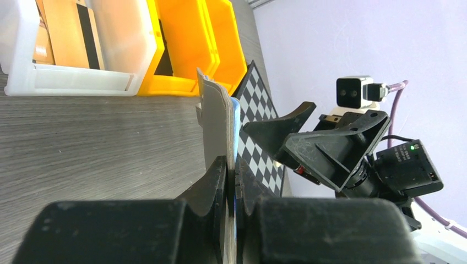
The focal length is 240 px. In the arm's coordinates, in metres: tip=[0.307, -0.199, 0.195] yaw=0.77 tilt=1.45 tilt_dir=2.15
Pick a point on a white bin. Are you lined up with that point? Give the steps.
White bin: at (127, 38)
Going straight down, the gripper lands at: (74, 194)
Error right in the picture ≈ -0.018 m (measured parallel to the ground, though from here the point appears right of the landing spot)
Error up in the picture ≈ 0.168 m
Picture right, in the arm's axes = (cos(yaw), sin(yaw)) = (cos(0.77), sin(0.77)) = (0.718, 0.696)
Picture up, in the arm's axes = (-sin(yaw), cos(yaw)) = (-0.696, 0.718)
Move = error right × picture right + error up × picture up = -0.018 × (0.718, 0.696) + 0.168 × (-0.696, 0.718) = (-0.130, 0.108) m
Target = tip + move = (0.307, -0.199) + (-0.130, 0.108) = (0.177, -0.091) m
Length of the move = √((-0.130)² + 0.108²) = 0.169 m
Lined up (within 0.02 m)? 0.169 ≥ 0.02, so no
